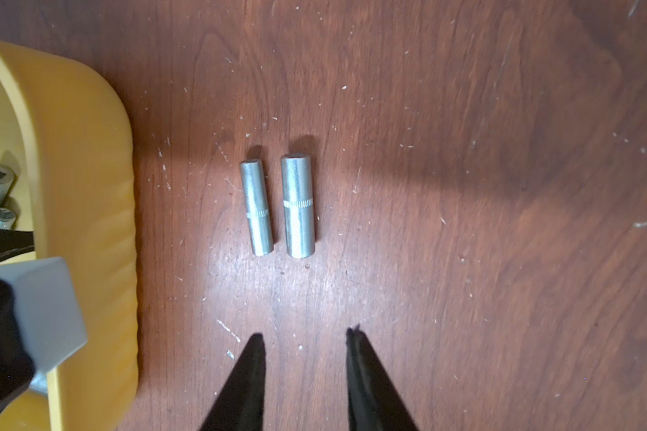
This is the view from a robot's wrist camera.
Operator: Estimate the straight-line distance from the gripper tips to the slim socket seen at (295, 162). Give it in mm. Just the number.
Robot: 77
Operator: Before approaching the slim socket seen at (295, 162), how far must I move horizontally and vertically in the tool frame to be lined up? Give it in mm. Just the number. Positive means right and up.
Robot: (-10, 27)
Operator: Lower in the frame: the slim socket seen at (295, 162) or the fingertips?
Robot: the fingertips
